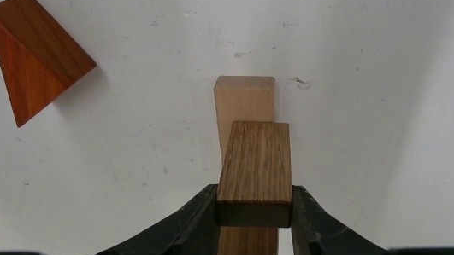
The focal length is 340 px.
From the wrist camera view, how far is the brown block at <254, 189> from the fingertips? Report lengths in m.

Around 0.015 m to the brown block at <254, 189>.

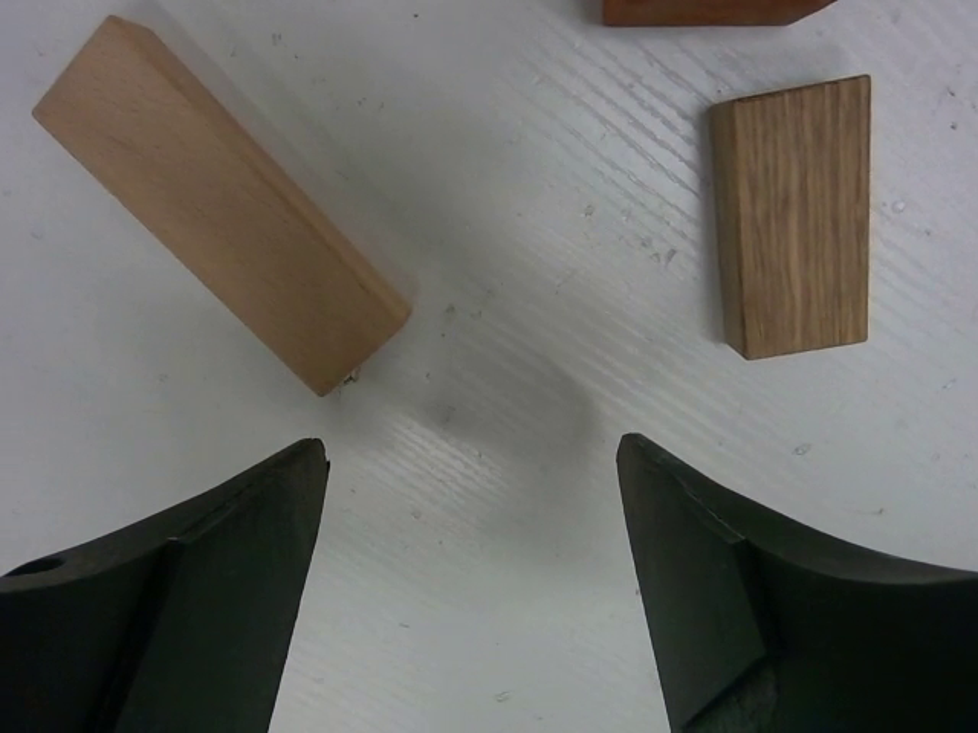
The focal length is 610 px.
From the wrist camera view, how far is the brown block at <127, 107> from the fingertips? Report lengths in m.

Around 0.107 m to the brown block at <127, 107>.

